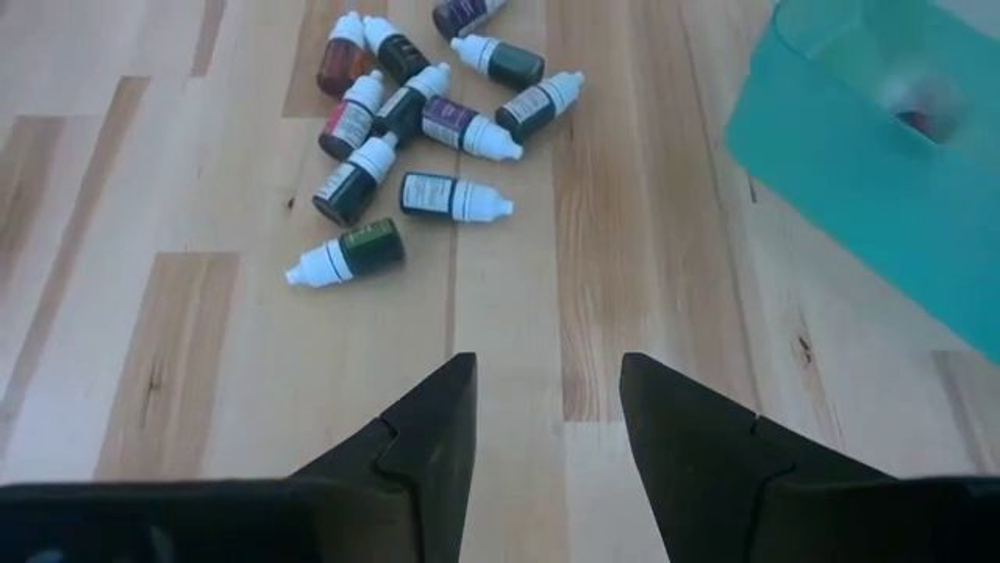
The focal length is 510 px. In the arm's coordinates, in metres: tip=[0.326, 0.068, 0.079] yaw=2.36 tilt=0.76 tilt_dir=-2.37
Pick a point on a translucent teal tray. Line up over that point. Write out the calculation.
Translucent teal tray: at (897, 193)
Spot straight below the gripper: (525, 426)
Offset right in the picture ~ 0.139 m
Offset up in the picture ~ 0.080 m
Picture right, in the arm's axes = (cos(yaw), sin(yaw)) = (cos(2.36), sin(2.36)) = (-0.710, 0.704)
Picture up, in the arm's axes = (-sin(yaw), cos(yaw)) = (-0.704, -0.710)
Move = offset right * picture right + offset up * picture up = 0.139 * (-0.710, 0.704) + 0.080 * (-0.704, -0.710) = (-0.155, 0.041) m
Target = tip + move = (0.326, 0.068) + (-0.155, 0.041) = (0.171, 0.109) m
Length of the move = sqrt((-0.155)**2 + 0.041**2) = 0.160 m
Already lined up (within 0.02 m)? 0.160 >= 0.02, so no
